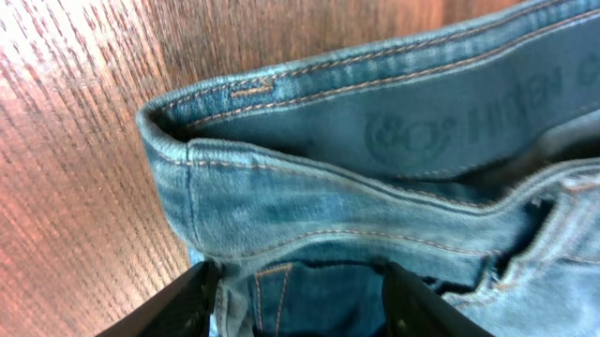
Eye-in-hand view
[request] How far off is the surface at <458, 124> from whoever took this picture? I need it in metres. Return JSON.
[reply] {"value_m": 0.088}
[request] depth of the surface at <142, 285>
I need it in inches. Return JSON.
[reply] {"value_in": 4.1}
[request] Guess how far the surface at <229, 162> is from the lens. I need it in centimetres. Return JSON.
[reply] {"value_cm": 7.4}
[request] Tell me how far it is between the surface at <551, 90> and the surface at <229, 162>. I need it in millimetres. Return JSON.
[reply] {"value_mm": 97}
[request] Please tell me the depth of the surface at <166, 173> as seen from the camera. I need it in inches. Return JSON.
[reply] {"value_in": 3.0}
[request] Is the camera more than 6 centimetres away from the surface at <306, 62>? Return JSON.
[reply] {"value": true}
